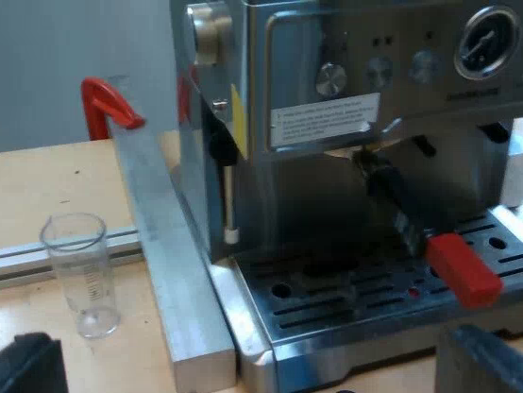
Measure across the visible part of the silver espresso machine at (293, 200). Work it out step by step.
Physical size ≈ 33.3 cm
Edge pixels: (181, 200), (498, 200)
Size in the image = 498 - 181 = 317 px
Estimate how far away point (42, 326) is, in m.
0.547
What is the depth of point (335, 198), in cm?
53.3
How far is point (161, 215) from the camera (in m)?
0.601
